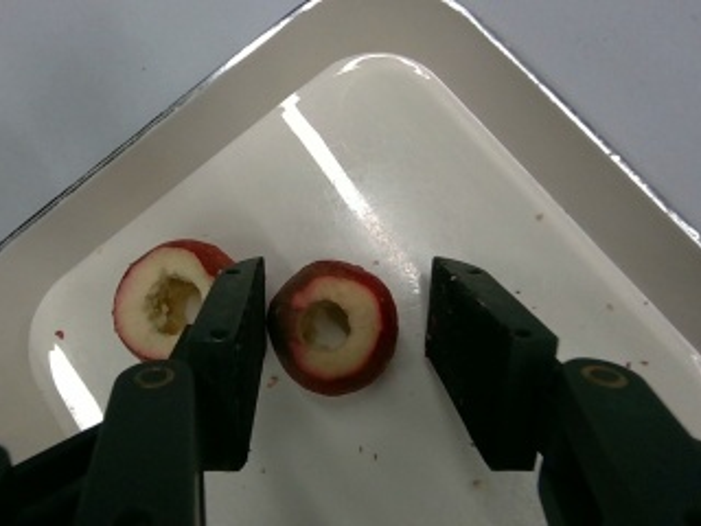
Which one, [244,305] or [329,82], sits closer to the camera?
[244,305]

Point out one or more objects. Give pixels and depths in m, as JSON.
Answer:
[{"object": "white rectangular tray", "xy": [500, 165], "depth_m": 0.122}]

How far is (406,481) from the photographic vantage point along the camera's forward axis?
0.365 feet

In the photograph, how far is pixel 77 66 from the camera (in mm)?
137

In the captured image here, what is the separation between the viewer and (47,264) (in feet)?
0.391

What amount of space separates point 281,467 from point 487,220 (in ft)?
0.256

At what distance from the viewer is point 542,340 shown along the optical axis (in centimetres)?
6.9

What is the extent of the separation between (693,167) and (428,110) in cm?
6.4

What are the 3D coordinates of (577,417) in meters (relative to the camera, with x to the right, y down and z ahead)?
(0.028, 0.019, 0.061)

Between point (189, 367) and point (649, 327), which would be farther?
point (649, 327)

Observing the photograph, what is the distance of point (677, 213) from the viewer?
12.1 centimetres

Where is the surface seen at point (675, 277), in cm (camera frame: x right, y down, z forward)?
(6.8, 0.3, 10.7)

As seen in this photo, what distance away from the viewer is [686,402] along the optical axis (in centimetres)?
11.2

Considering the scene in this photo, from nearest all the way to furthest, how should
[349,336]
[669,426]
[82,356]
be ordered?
1. [669,426]
2. [349,336]
3. [82,356]

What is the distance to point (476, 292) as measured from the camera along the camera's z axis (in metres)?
0.081

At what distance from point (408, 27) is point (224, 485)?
0.121m

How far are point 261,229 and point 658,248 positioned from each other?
0.090 m

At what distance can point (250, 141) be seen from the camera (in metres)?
0.127
